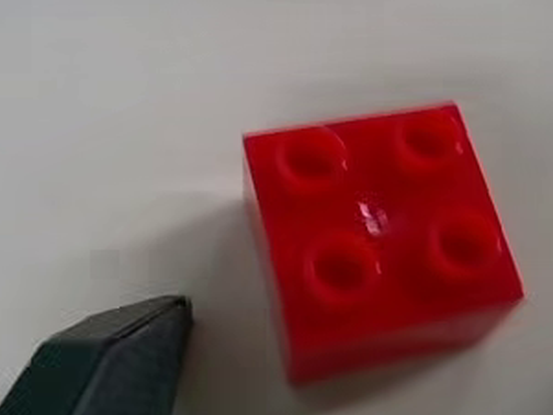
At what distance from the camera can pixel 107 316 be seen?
91mm

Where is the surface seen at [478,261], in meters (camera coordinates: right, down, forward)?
(0.027, 0.007, 0.095)

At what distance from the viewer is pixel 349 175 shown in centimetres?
10.2

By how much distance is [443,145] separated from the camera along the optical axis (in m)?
0.103

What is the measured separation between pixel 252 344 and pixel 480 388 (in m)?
0.035

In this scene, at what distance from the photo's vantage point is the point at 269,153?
10.4 centimetres

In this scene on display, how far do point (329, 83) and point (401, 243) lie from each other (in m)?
0.046

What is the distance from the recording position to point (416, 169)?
10.0cm

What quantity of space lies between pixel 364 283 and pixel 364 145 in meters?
0.022

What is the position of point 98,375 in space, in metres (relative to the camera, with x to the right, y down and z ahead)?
(-0.017, 0.016, 0.071)

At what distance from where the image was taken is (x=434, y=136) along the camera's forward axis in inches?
4.11

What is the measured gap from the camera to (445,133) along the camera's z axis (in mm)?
104

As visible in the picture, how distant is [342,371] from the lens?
104 millimetres

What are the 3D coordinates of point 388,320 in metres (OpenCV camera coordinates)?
(0.014, 0.014, 0.091)

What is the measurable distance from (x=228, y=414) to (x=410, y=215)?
39 mm

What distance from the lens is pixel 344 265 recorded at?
0.315 feet
